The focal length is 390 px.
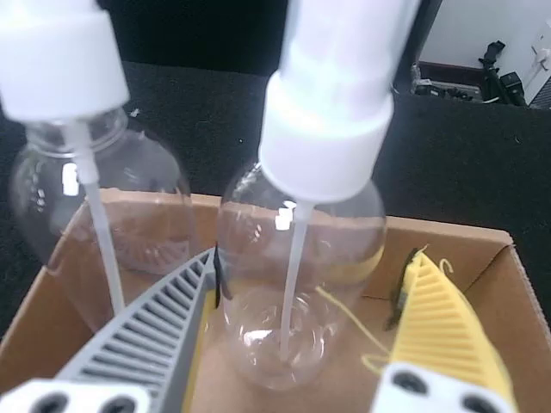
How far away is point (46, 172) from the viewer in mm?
80

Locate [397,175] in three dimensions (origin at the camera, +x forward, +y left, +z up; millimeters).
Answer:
(238, -80, 15)

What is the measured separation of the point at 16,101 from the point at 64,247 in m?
0.035

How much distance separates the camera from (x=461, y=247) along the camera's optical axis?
0.136 m

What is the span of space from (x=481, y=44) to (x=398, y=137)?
1426 millimetres

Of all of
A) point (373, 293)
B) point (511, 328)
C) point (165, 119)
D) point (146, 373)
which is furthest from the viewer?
point (165, 119)

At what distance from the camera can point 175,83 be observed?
11.50 inches

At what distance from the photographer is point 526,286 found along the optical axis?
0.121 meters

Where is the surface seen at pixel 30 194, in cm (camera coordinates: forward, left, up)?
(8.3, 4.9, 0.1)

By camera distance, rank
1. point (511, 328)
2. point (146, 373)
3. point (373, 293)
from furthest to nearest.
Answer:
point (373, 293) → point (511, 328) → point (146, 373)

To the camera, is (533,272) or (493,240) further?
(533,272)

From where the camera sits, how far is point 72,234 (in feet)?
0.283

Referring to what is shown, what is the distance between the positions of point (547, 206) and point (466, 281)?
118mm

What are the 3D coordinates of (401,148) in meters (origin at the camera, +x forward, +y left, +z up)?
(0.254, -0.088, 0.034)

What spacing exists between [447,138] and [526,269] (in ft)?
0.333

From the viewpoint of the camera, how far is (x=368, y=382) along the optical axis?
0.156m

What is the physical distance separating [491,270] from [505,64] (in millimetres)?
1559

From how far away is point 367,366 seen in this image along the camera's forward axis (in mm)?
159

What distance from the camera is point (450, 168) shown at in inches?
9.62

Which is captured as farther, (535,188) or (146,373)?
(535,188)

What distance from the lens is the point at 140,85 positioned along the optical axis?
28.9 cm
